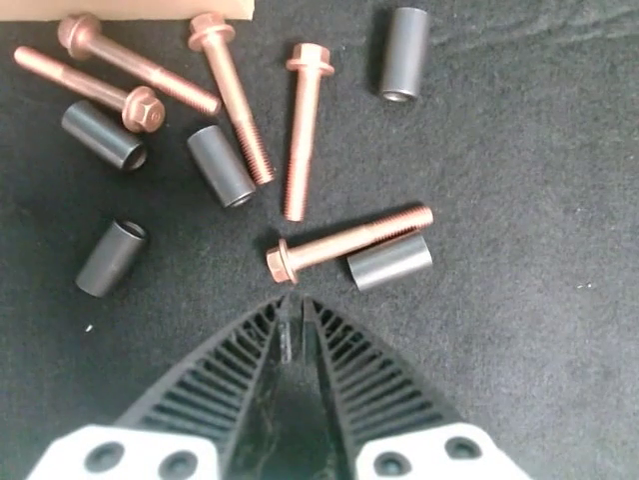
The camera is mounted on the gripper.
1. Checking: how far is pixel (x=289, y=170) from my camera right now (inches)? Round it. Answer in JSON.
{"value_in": 8}
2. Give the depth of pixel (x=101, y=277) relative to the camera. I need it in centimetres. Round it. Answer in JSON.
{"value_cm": 21}
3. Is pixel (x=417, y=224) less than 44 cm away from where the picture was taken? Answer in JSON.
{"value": true}
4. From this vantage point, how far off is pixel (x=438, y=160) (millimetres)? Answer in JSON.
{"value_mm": 204}
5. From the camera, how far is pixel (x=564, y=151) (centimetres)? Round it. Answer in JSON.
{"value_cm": 20}
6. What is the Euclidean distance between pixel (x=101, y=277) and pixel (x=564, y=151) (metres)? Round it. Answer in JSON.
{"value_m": 0.21}
